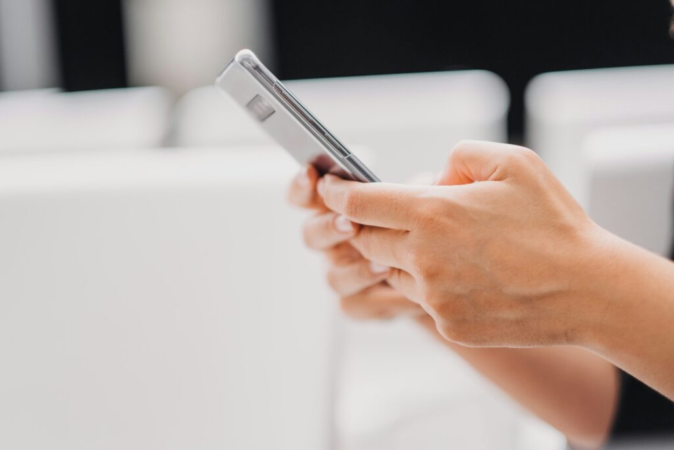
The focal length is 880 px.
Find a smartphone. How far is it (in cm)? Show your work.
Location: (288, 118)
Edge pixels: (228, 64), (373, 182)
Span in pixels = √((373 − 228)² + (182 − 64)²) = 187 px
True span ≈ 10.1 cm
Depth = focal length × true span / span in pixels = 880 × 10.1 / 187 = 47.5 cm
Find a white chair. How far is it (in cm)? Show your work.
Location: (370, 116)
Edge pixels: (176, 119), (505, 114)
Span in pixels = √((505 − 176)² + (119 − 114)²) = 329 px
True span ≈ 38.0 cm
Depth = focal length × true span / span in pixels = 880 × 38.0 / 329 = 101.6 cm
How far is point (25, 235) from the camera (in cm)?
58.5
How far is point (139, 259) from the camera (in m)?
0.587
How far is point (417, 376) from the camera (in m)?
0.784
